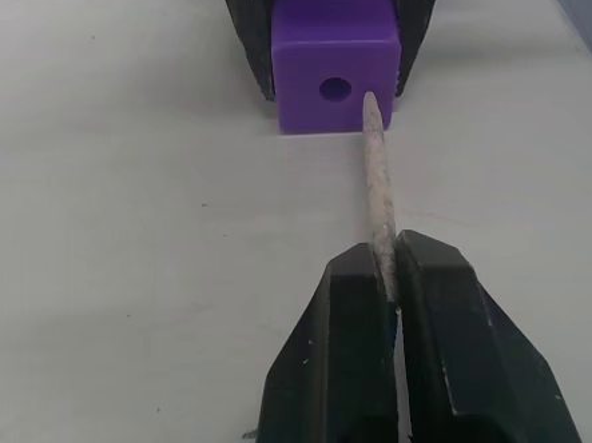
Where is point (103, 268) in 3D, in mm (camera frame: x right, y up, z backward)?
(-41, -10, -117)

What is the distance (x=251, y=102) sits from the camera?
14.2cm

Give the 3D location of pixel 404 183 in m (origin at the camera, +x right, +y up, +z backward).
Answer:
(0.026, 0.009, -0.123)

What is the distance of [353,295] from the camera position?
7.4cm

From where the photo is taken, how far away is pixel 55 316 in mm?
112

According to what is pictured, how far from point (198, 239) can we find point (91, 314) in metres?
0.026

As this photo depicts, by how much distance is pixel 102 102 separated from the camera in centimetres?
14.7

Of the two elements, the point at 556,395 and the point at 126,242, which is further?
the point at 126,242

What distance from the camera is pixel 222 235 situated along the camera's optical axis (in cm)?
12.0

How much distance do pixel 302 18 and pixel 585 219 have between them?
79mm

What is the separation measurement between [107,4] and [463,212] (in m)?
0.131

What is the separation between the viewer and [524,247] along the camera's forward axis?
112 millimetres

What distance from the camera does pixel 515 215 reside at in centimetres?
11.6

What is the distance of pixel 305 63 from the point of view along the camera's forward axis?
11.7cm

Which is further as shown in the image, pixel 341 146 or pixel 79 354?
pixel 341 146

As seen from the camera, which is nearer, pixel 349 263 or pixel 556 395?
pixel 556 395

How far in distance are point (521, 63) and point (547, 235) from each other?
58mm

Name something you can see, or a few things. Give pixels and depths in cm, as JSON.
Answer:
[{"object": "block", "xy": [334, 48], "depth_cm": 11.4}]
